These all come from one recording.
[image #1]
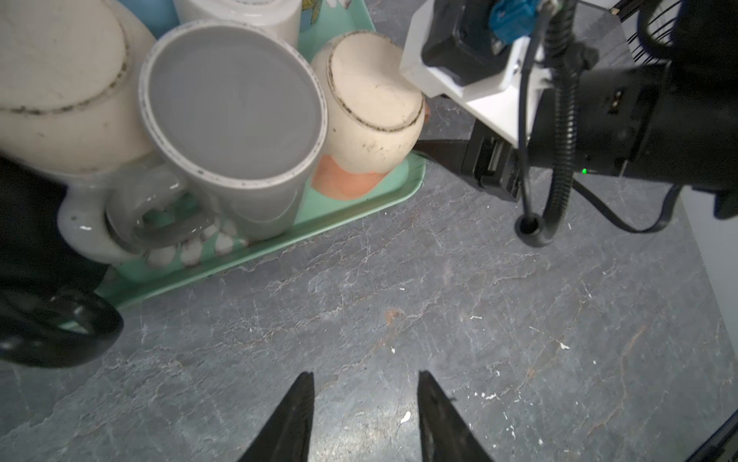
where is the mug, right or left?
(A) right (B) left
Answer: B
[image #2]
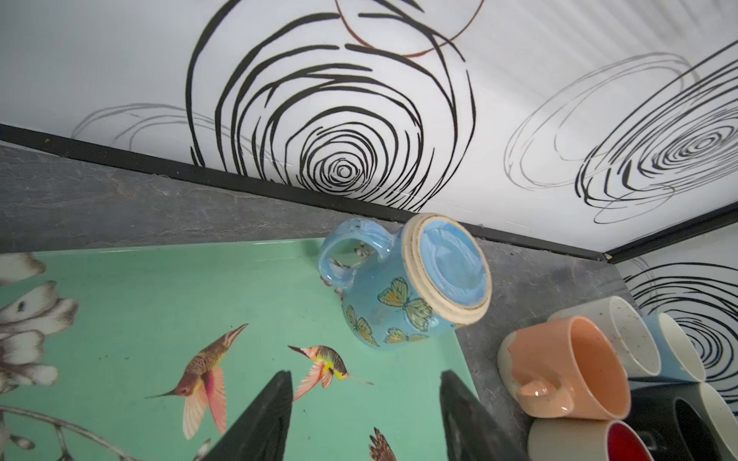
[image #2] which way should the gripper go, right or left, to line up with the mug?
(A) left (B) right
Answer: B
